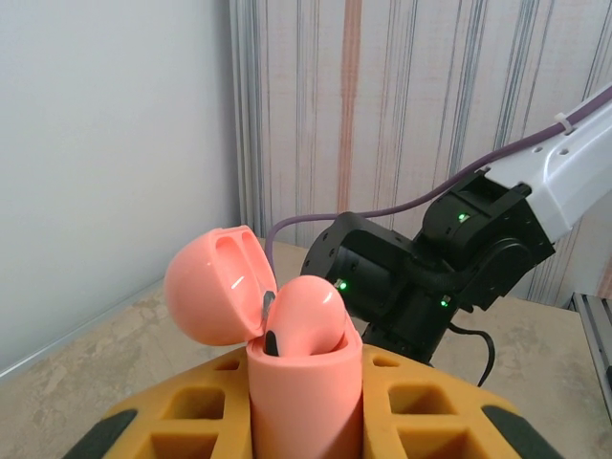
What's the distance from my viewpoint to the surface at 284,108?
0.849 m

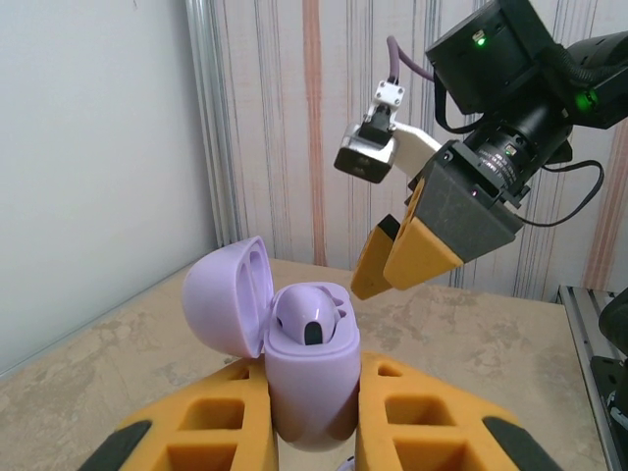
What's the distance from my viewpoint to the surface at 517,375?
0.481 m

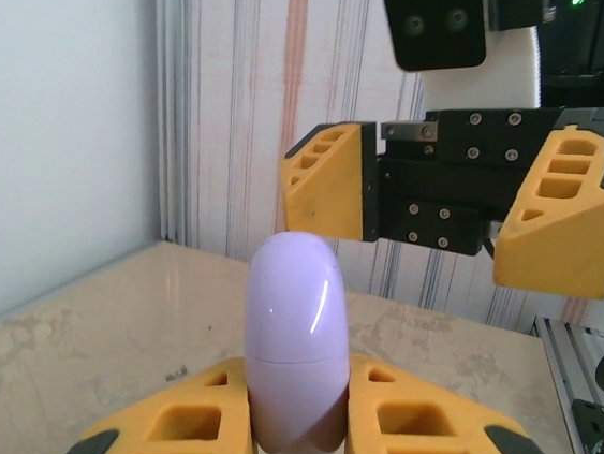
What's the distance from my viewpoint to the surface at 15,125?
0.613 m

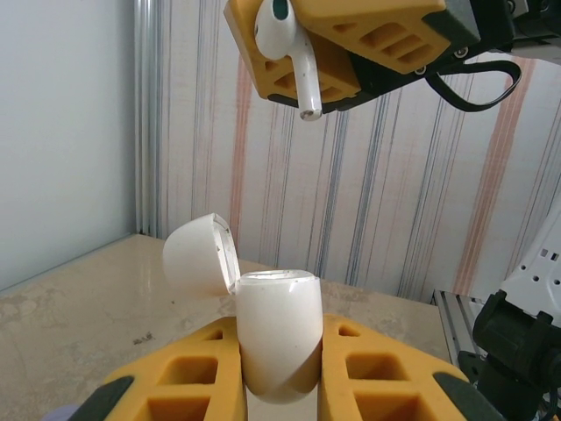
What's the distance from my viewpoint to the surface at 457,26?
0.096 m

